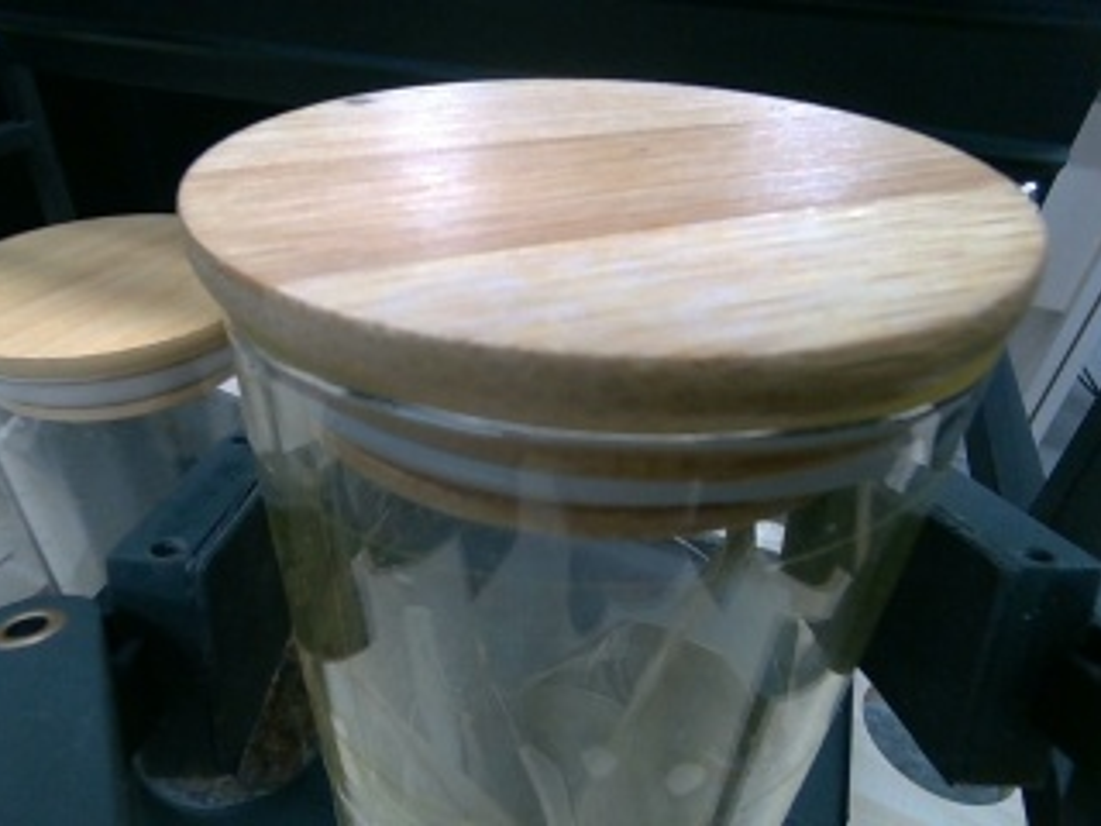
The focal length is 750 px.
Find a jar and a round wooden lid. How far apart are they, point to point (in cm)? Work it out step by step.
Jar: pixel (624, 308), depth ~ 4.8 cm
Round wooden lid: pixel (565, 252), depth ~ 5.5 cm
Gap across the image ~ 0.6 cm
Depth gap = 5.5 - 4.8 = 0.7 cm
Straight-line distance = sqrt(gap across the image**2 + depth gap**2) = sqrt(0.6**2 + 0.7**2) = 0.9 cm
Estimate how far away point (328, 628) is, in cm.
6.9
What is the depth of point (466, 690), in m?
0.062
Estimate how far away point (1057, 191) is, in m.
1.156
